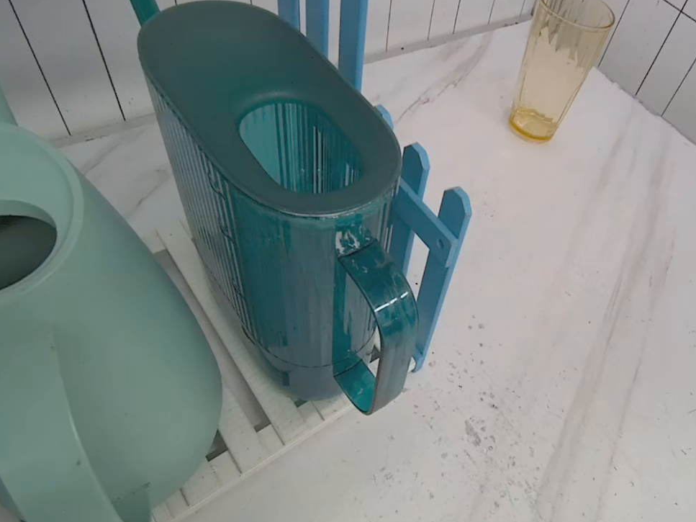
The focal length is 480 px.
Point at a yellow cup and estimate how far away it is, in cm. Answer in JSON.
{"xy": [571, 27], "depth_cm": 47.1}
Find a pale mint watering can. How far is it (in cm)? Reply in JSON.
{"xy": [29, 327], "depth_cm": 17.6}
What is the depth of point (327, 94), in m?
0.238
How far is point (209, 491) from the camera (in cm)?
29.3
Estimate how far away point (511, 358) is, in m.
0.418
